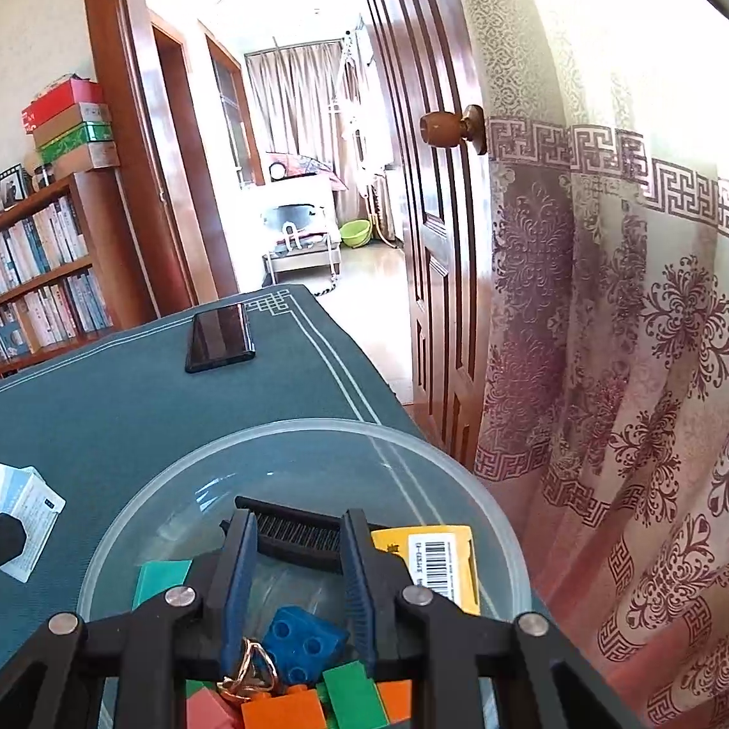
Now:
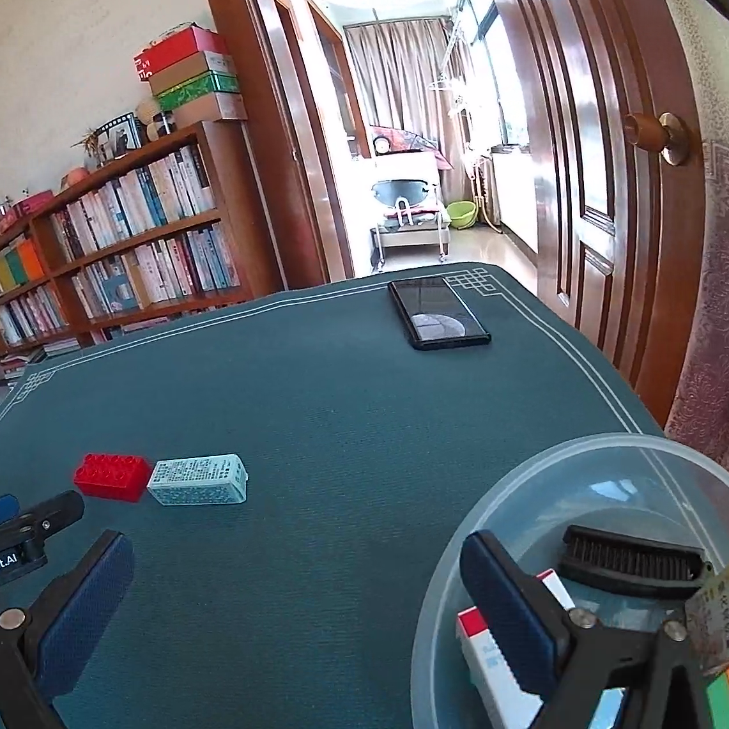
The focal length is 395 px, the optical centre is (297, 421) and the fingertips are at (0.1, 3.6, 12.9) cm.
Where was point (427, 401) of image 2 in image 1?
[179, 415]
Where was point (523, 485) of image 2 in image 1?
[188, 471]
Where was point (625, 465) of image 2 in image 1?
[311, 446]
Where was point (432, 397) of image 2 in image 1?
[185, 411]
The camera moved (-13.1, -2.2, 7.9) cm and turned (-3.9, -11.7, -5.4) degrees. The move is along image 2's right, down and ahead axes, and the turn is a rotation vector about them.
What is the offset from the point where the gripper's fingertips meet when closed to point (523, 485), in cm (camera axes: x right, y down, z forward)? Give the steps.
Match in image 1: (188, 471)
Lens distortion: too large to triangulate
Estimated depth ≈ 17.0 cm
Right of the camera ≈ 11.2 cm
Down from the camera ≈ 3.2 cm
Offset = (right, down, depth) - fingertips = (11.2, 3.2, 17.0) - (0.1, 3.6, 12.9) = (11.1, -0.4, 4.1) cm
Between the fingers? no
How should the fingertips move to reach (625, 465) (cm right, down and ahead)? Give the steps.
Match in image 1: (311, 446)
Lens distortion: too large to triangulate
Estimated depth ≈ 16.2 cm
Right of the camera ≈ 18.3 cm
Down from the camera ≈ 2.4 cm
Offset = (right, down, depth) - fingertips = (18.3, 2.4, 16.2) - (0.1, 3.6, 12.9) = (18.2, -1.2, 3.3) cm
Between the fingers? no
